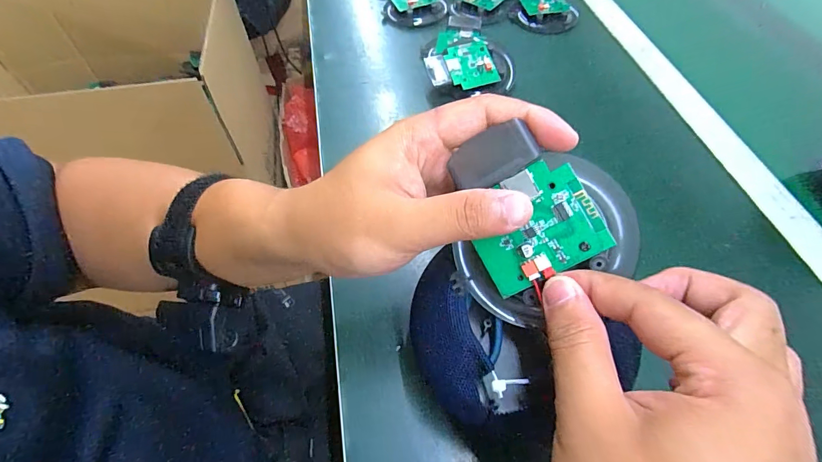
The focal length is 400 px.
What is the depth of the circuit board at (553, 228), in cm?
19.7
